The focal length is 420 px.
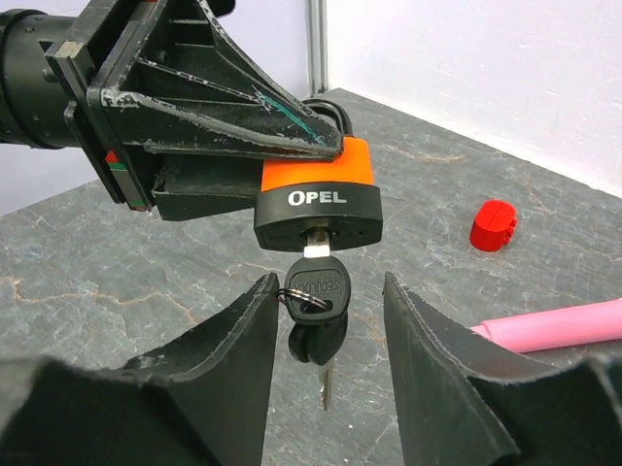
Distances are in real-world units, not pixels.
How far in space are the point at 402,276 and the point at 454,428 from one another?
0.406m

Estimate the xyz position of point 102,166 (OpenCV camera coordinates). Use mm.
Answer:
(-82, -26, 170)

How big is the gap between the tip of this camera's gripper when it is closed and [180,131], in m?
0.076

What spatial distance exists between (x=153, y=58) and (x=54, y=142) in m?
0.065

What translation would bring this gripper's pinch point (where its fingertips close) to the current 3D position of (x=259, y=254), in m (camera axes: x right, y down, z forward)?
(-0.066, 0.008, 0.341)

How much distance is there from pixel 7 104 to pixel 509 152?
0.641 meters

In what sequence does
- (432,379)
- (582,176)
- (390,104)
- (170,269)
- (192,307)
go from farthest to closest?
(390,104) → (582,176) → (170,269) → (192,307) → (432,379)

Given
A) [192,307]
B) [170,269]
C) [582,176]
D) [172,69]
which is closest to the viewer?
[172,69]

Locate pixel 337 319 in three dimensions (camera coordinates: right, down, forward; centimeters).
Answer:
(0.9, 2.9, 14.2)

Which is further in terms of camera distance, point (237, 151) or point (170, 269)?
point (170, 269)

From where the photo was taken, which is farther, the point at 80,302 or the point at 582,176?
the point at 582,176

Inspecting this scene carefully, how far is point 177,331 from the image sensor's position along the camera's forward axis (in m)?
0.412

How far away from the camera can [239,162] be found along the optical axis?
18.2 cm

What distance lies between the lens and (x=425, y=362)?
0.075 metres

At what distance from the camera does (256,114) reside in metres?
0.163

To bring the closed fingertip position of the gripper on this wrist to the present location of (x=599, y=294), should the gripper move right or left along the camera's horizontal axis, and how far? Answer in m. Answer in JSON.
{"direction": "right", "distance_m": 0.292}

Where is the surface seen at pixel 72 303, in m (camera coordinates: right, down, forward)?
(-0.247, 0.073, 0.448)

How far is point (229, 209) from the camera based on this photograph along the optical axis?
0.185 m

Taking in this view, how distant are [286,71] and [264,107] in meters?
0.744

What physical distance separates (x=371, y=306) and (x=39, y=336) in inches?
12.76

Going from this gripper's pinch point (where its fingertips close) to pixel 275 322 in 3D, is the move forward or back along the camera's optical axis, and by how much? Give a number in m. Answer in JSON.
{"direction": "back", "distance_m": 0.021}

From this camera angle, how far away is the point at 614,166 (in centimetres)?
54.5

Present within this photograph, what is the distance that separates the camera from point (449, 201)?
0.551 meters

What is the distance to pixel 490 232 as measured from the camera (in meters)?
0.456

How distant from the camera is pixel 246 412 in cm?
8.7

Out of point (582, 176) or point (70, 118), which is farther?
point (582, 176)

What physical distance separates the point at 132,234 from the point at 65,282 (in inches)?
3.63
